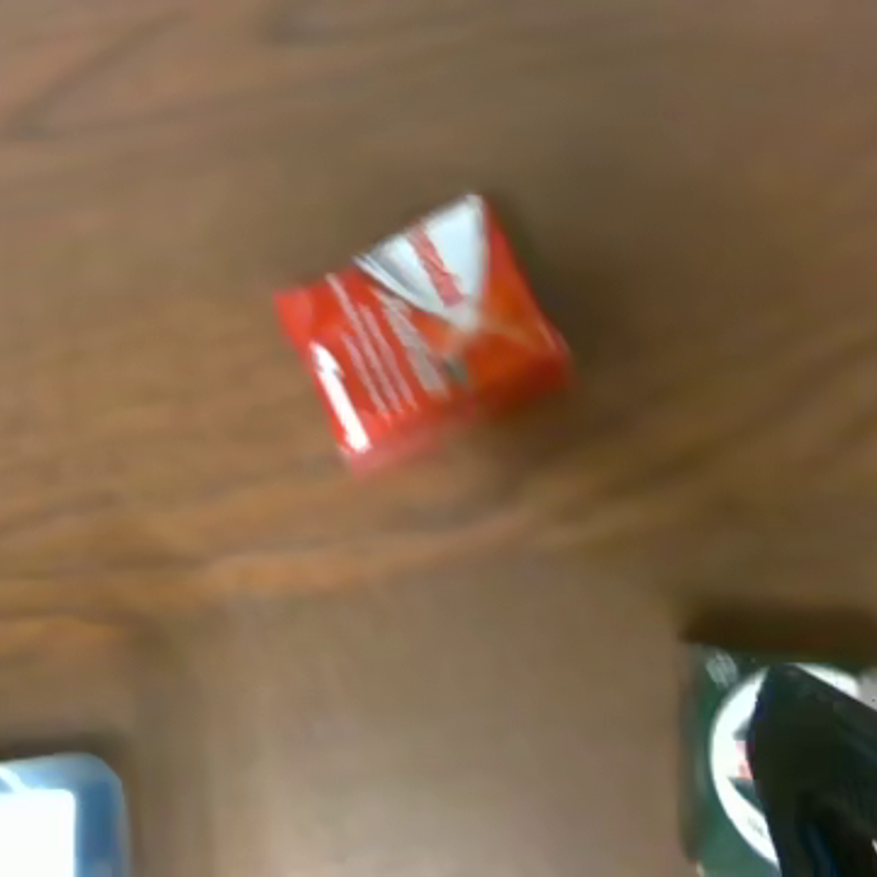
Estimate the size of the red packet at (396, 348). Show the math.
Physical size ≈ 7.9 cm
Opposite edges: (319, 387), (526, 284)
Size in pixels = √((526 − 319)² + (387 − 284)²) = 231 px
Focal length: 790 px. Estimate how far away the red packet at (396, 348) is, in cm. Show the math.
Distance from the camera = focal length × physical size / size in pixels = 790 × 7.9 / 231 = 27.0 cm
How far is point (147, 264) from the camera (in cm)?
34.2
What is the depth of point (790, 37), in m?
0.314
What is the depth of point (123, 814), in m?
0.275
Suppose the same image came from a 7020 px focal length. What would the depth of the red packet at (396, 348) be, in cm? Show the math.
Distance from the camera = focal length × physical size / size in pixels = 7020 × 7.9 / 231 = 240.1 cm
